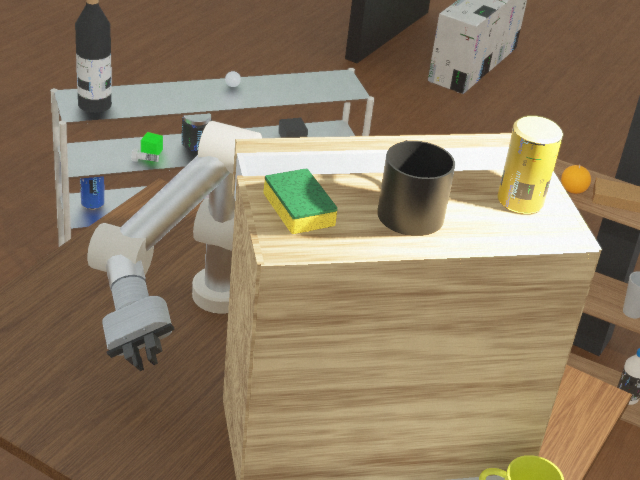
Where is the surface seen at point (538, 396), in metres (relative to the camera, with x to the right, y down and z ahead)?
(0.321, 0.230, 1.685)

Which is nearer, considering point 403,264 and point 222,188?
point 403,264

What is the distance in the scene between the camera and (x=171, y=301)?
2.04 metres

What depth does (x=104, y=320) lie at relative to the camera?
178.8 cm

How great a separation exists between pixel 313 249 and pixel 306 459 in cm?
36.7

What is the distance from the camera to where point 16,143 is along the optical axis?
13.417 ft

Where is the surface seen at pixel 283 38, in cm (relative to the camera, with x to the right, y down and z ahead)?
(-15.7, -86.7, 493.2)

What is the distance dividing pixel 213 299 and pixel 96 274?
235 millimetres

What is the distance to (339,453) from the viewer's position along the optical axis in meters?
1.68

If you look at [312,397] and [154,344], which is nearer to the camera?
[312,397]

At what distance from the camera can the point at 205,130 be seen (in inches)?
73.02

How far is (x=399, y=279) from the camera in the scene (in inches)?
58.77

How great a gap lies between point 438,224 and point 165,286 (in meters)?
0.70

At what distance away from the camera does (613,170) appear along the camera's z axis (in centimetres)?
433.0

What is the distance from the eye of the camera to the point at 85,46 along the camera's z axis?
2.89m

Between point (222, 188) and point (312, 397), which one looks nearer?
point (312, 397)

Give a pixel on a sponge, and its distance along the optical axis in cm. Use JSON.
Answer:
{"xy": [300, 201], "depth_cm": 150.3}

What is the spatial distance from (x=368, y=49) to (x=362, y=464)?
3349mm
